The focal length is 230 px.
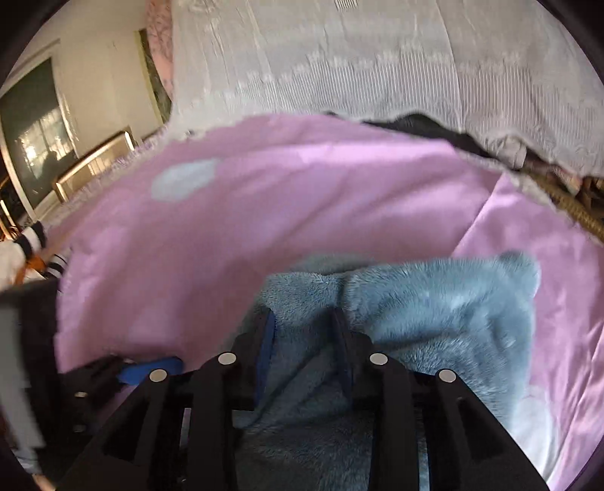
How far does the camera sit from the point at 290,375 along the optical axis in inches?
3.96

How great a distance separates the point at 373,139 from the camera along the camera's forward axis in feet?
1.108

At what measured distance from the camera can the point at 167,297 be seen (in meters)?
0.198

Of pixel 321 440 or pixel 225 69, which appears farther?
pixel 225 69

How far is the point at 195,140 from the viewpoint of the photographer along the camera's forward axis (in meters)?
0.558

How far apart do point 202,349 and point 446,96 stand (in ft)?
1.857

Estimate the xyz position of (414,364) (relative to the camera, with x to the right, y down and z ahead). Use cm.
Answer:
(5.0, 4.9, 9.0)

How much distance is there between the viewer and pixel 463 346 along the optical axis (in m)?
0.093

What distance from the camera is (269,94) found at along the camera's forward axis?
55.1cm

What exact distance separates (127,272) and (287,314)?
24.1 centimetres

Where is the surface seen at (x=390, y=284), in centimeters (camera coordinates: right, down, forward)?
(4.1, 1.3, 10.5)

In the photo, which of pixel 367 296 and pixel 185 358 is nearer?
pixel 367 296

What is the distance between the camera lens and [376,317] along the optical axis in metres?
0.102

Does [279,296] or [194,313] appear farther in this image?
[194,313]

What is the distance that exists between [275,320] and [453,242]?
21.1cm

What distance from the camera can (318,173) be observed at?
317mm

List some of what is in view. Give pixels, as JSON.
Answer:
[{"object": "white lace cover", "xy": [378, 67]}]

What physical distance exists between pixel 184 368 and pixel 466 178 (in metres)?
0.394
